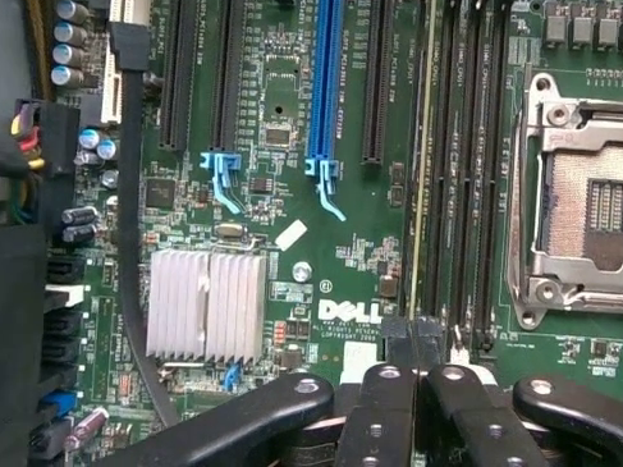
If only the right half of the picture were blacked out, would the CPU socket be mostly blacked out too?
=> yes
In the camera's image, would moving the silver heatsink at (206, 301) straight to the right head it toward the CPU socket?
=> yes
Want the silver heatsink closer to the image centre? Push it from which side, left or right?
=> left
A horizontal line sweeps down the photo from the top edge. Which of the silver heatsink or the CPU socket does it touch first?
=> the CPU socket
